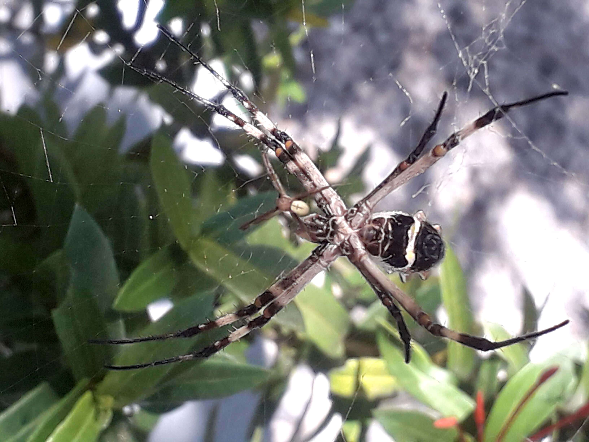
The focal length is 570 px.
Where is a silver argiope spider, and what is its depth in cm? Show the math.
Position in the image: (340, 227)
Opposite edges: (93, 340), (566, 323)
Span in pixels = √((566 - 93)² + (340 - 323)²) = 473 px
Actual span ≈ 5.5 cm
Depth = focal length × actual span / span in pixels = 570 × 5.5 / 473 = 6.6 cm
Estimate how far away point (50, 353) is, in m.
0.061
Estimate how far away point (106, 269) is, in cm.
6.2
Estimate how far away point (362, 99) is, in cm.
9.0
